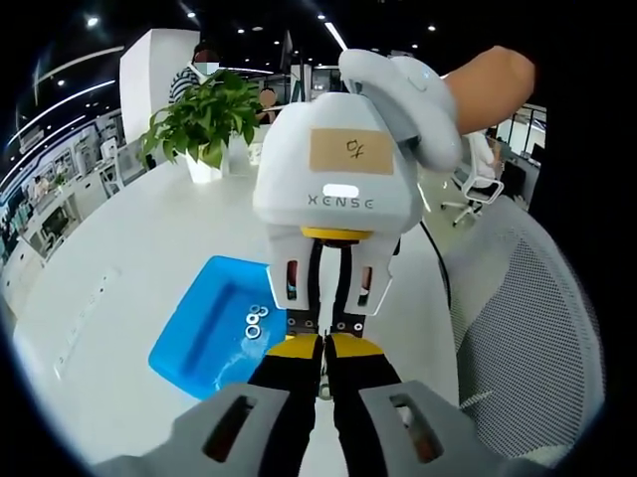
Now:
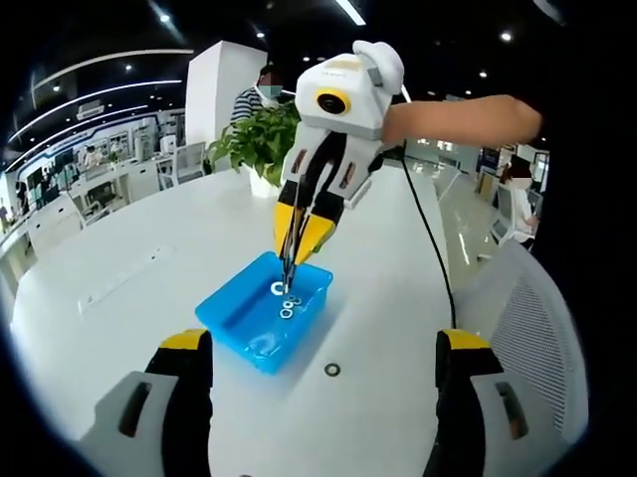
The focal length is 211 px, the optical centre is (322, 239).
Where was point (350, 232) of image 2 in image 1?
hidden
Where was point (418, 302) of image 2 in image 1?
[406, 280]
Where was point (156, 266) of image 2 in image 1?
[106, 300]
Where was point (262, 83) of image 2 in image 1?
[197, 61]
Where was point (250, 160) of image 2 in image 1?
[182, 145]
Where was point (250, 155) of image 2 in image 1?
[182, 140]
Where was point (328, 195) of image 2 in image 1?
moved
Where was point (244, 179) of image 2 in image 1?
[183, 167]
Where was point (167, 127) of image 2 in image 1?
[107, 132]
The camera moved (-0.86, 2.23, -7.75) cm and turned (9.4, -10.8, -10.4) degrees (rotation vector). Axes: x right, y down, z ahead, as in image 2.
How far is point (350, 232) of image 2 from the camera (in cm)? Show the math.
Same point in image 1: hidden, so can't triangulate
Depth by eye ≈ 53.7 cm
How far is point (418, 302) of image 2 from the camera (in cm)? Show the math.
Same point in image 1: (406, 280)
Lens distortion: too large to triangulate
Depth by eye ≈ 32.6 cm
